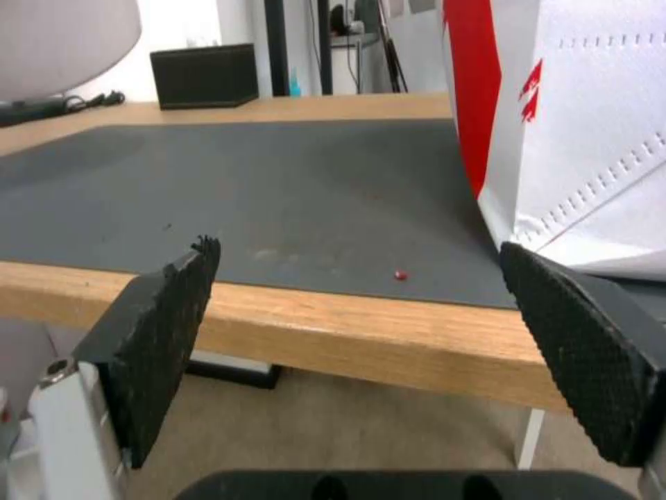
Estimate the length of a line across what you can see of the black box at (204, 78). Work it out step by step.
Actual size ≈ 23.0 cm
Opposite edges: (155, 82), (256, 74)
Size in the image = √((256 - 155)² + (82 - 74)²) = 101 px
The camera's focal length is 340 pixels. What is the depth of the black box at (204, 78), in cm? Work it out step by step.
Distance from the camera = focal length × actual size / size in the image = 340 × 23.0 / 101 = 77.4 cm
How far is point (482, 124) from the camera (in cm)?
23.4
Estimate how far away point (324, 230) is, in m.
0.297
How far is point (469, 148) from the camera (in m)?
0.255
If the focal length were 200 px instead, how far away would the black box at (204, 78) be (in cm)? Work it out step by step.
Distance from the camera = focal length × actual size / size in the image = 200 × 23.0 / 101 = 45.5 cm
